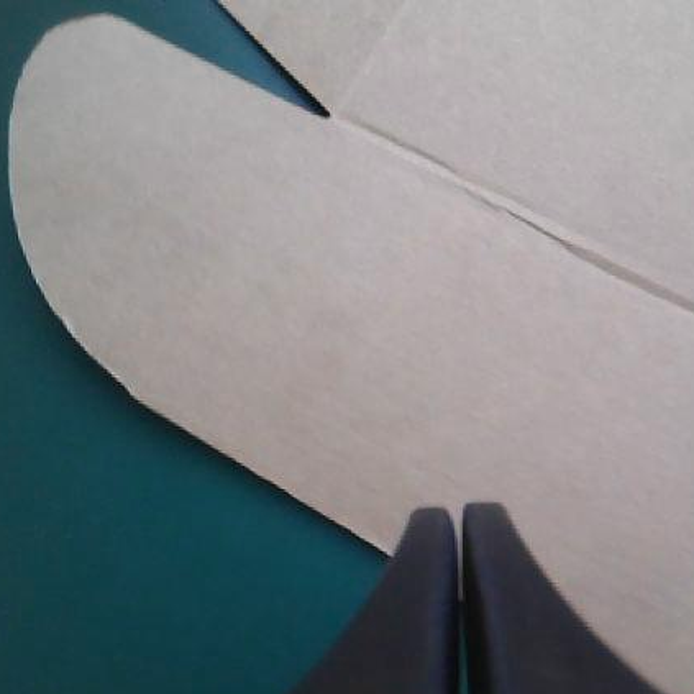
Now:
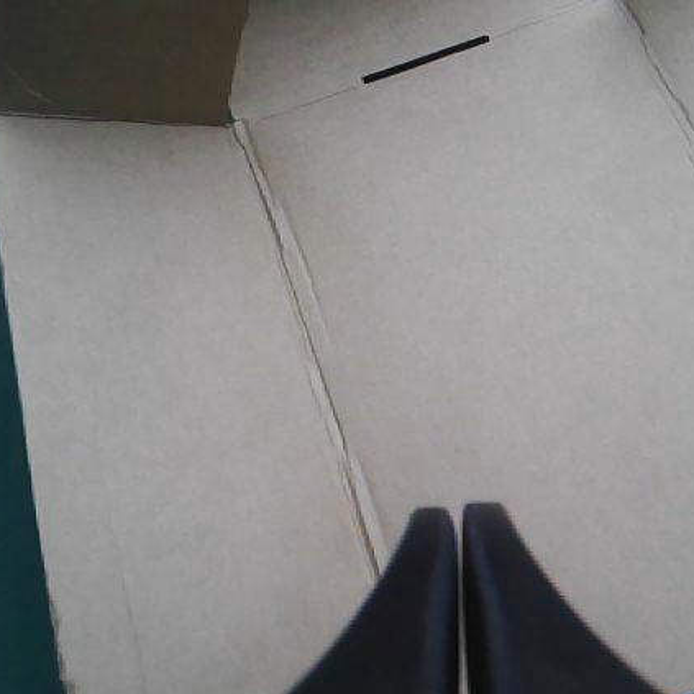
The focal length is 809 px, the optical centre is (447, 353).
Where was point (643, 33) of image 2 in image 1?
out of view
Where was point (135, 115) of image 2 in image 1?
out of view
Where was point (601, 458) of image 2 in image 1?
[625, 162]
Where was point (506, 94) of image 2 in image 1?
out of view
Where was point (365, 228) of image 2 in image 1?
out of view
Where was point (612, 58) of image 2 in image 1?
out of view
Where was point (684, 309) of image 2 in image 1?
out of view
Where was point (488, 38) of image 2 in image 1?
out of view
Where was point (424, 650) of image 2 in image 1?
on the gripper
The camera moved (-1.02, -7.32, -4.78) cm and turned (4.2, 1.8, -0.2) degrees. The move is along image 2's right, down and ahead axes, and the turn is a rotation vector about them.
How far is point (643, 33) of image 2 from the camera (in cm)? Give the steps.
Match in image 1: out of view, so can't triangulate
Depth by eye: about 35.0 cm
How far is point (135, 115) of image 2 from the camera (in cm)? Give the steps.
Match in image 1: out of view, so can't triangulate
Depth by eye: about 34.9 cm
